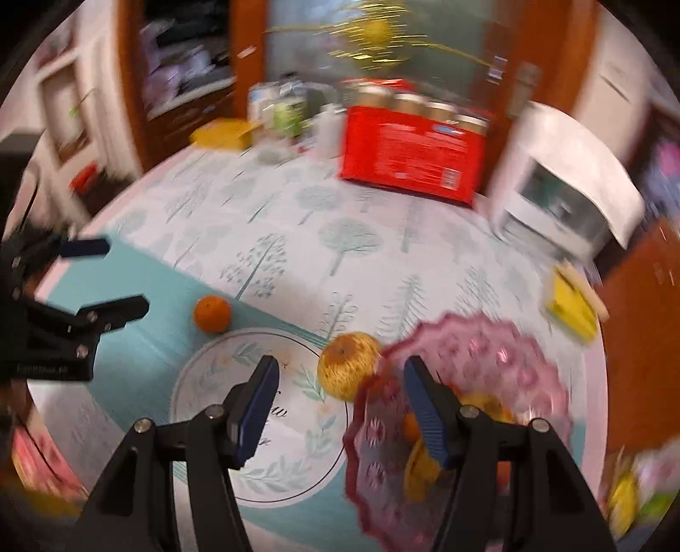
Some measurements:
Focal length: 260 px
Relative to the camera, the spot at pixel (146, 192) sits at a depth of 0.43 m.
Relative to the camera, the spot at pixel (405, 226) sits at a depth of 0.43 m.
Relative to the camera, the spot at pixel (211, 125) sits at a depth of 0.55 m.
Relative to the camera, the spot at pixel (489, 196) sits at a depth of 0.49 m.
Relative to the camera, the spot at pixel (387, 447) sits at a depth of 0.21 m.
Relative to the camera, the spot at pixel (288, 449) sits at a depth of 0.22 m.
